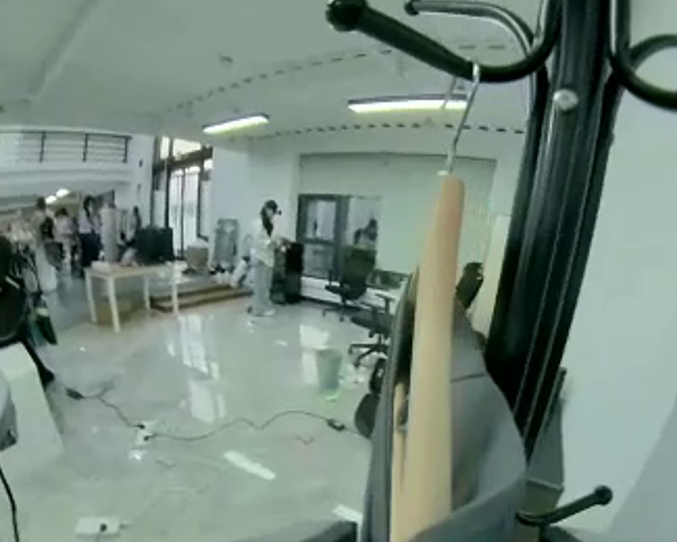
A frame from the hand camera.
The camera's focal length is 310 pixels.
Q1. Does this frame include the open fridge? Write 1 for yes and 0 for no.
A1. 0

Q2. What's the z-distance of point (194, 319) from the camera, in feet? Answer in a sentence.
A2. The depth is 13.9 ft.

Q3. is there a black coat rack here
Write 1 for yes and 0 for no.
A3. 1

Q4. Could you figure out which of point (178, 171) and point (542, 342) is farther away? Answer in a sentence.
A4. That would be point (178, 171).

